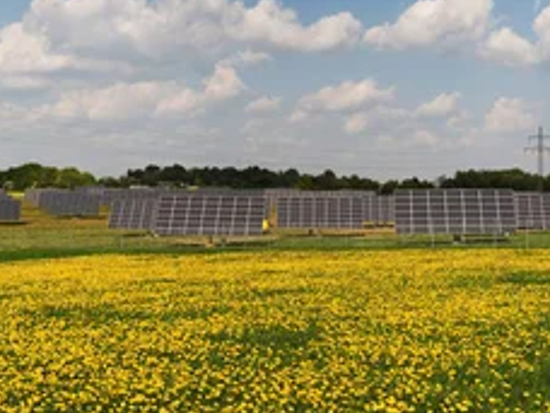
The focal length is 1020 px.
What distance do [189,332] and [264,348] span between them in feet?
11.0

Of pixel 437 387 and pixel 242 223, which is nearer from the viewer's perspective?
pixel 437 387

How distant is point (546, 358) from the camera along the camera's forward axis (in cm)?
1857

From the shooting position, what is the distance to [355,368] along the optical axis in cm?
1815

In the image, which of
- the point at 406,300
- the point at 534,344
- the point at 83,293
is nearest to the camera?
the point at 534,344

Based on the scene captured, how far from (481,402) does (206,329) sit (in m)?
10.1

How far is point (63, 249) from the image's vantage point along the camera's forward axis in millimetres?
64040

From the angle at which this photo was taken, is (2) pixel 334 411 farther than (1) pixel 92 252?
No

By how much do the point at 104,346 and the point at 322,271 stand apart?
19908 millimetres

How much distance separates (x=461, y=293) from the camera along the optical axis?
30296 millimetres

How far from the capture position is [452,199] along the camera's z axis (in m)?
67.7

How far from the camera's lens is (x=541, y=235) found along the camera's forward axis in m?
75.5

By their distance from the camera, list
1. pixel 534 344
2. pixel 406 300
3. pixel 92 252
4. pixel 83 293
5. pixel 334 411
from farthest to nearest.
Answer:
pixel 92 252 > pixel 83 293 > pixel 406 300 > pixel 534 344 > pixel 334 411

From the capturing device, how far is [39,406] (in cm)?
1610

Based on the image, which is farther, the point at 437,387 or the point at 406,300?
the point at 406,300

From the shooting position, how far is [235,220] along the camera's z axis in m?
68.9

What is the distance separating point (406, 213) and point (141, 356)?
153 feet

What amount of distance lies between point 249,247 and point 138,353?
43.2 m

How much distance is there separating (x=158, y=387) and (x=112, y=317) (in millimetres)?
10633

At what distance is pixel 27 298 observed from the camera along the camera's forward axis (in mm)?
33096

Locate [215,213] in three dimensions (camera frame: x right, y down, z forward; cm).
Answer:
(-384, 48, 6982)

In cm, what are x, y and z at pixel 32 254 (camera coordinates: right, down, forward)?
(-1334, 269, 6017)

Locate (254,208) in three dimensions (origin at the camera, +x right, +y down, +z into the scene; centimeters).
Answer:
(-130, 16, 6989)
